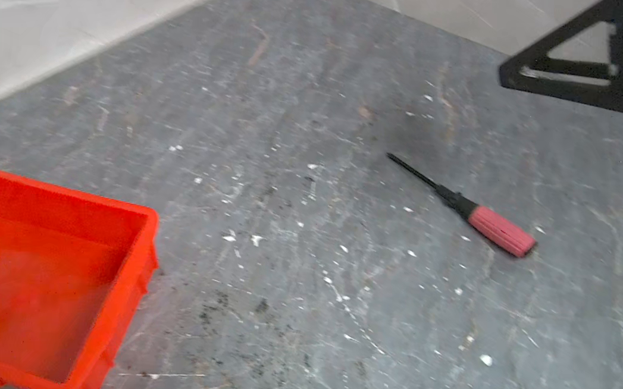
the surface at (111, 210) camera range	29.3 centimeters
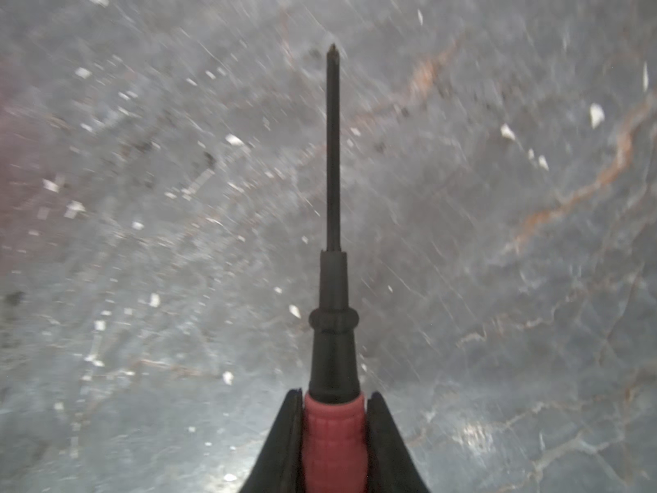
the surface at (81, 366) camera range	16.9 centimeters
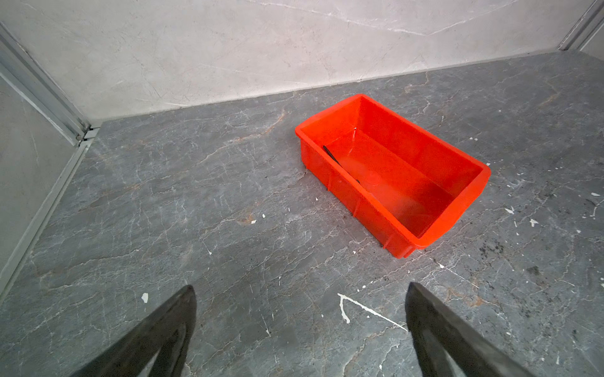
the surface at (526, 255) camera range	23.6 centimeters
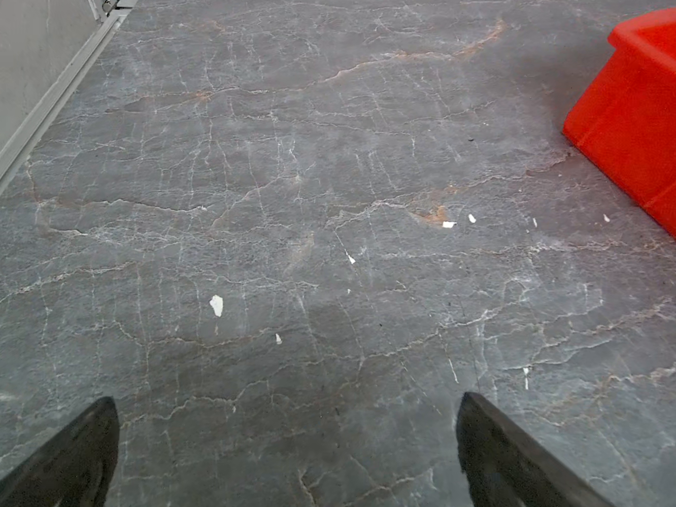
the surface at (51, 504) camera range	6.6 centimeters
